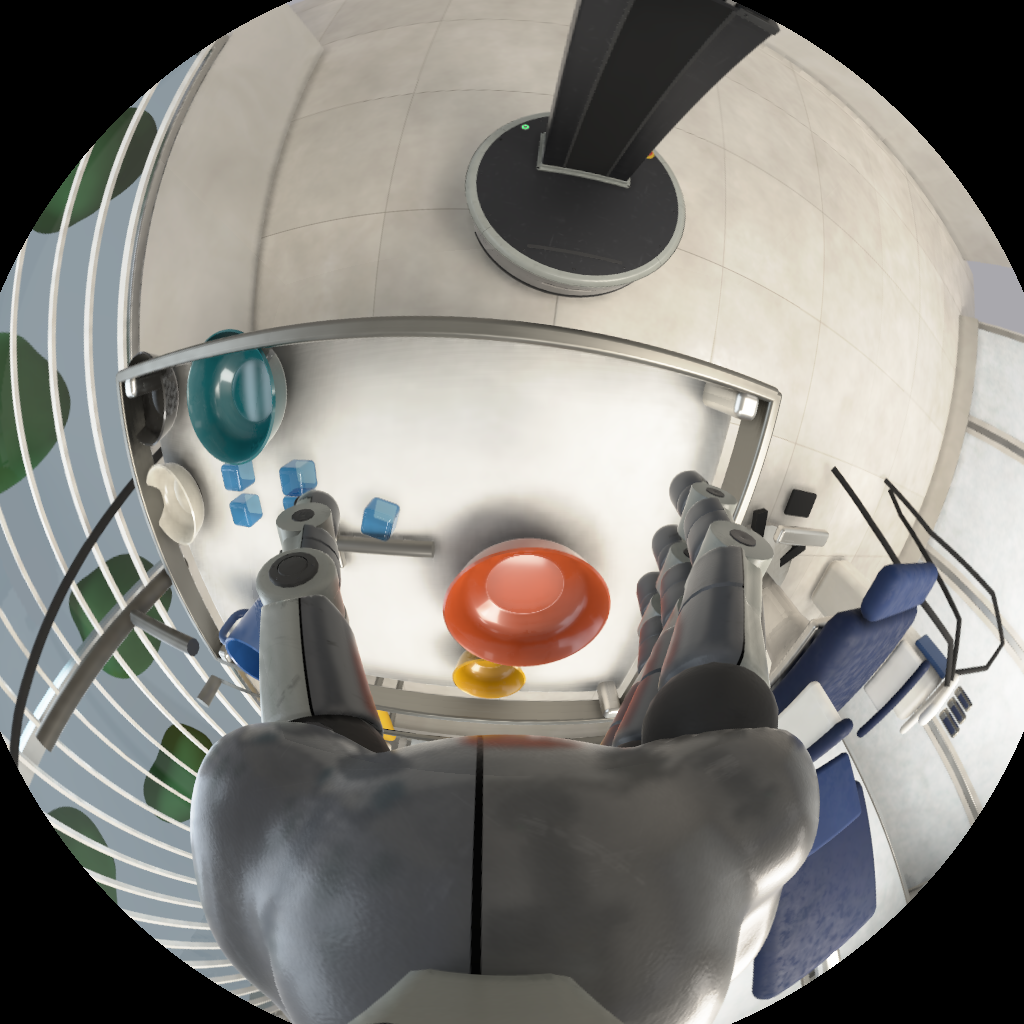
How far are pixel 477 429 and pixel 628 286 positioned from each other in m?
1.017

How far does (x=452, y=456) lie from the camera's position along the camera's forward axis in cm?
27.0

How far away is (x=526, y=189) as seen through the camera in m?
0.561

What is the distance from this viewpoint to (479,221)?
0.608m

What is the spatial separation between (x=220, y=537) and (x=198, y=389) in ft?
0.642

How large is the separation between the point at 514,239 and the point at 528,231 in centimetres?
4.2

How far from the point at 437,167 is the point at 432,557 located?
125.6cm

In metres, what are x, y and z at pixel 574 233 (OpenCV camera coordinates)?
(0.155, -0.691, 0.622)

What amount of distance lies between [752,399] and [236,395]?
0.438 m

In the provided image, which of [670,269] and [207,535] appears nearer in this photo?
[207,535]

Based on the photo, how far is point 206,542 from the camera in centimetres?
30.7

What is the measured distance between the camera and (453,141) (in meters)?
0.618

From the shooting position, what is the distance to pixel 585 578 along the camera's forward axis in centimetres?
30.7

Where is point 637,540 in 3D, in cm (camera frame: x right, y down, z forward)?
(12.2, 2.8, 31.1)

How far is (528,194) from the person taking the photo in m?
0.569

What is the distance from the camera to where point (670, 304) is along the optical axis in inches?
35.91

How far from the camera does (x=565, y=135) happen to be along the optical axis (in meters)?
0.373

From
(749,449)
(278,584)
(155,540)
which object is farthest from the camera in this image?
(155,540)

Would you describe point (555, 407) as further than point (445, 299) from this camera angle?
No

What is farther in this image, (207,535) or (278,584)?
(207,535)

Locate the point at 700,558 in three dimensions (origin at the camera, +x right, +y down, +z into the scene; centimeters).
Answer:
(5.4, 1.3, 8.4)

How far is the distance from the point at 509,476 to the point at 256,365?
0.828ft

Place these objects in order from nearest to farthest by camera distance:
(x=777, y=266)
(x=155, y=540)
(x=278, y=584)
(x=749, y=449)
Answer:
(x=278, y=584) < (x=749, y=449) < (x=155, y=540) < (x=777, y=266)
